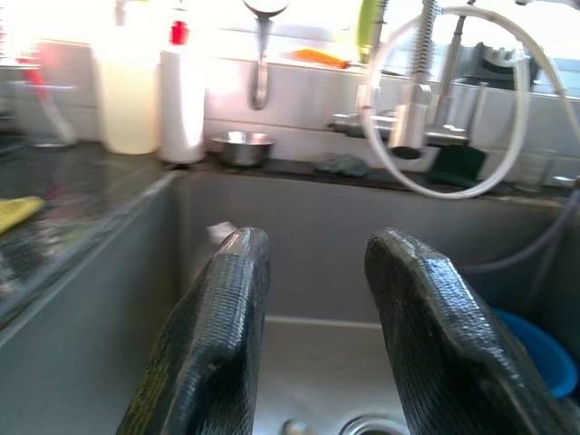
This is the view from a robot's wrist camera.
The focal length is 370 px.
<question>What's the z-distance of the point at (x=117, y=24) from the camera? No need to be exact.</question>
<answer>Around 17 inches.</answer>
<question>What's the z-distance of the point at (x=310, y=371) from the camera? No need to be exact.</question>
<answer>Around 18 inches.</answer>
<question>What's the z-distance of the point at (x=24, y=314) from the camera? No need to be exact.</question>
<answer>Around 7 inches.</answer>
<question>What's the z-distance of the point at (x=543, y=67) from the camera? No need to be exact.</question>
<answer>Around 16 inches.</answer>
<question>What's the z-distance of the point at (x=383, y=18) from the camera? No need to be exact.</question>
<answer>Around 16 inches.</answer>
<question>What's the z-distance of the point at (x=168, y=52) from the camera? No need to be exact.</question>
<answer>Around 16 inches.</answer>
